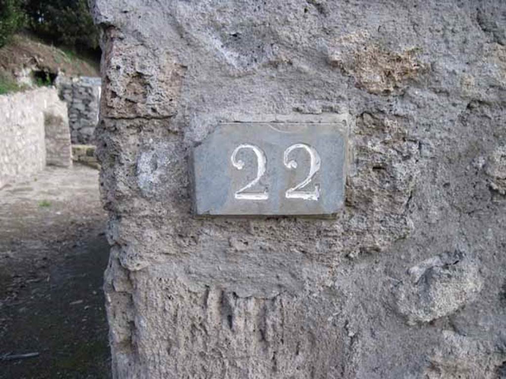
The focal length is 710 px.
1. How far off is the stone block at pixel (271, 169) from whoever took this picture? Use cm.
81.2 cm.
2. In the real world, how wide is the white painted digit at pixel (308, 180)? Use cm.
3.8 cm.
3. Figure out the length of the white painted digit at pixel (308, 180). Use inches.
2.6 in.
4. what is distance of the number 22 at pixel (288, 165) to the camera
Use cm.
81.1 cm.
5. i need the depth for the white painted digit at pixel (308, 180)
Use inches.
32.2 in.
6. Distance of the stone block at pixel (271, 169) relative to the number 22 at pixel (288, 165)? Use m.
0.020 m.
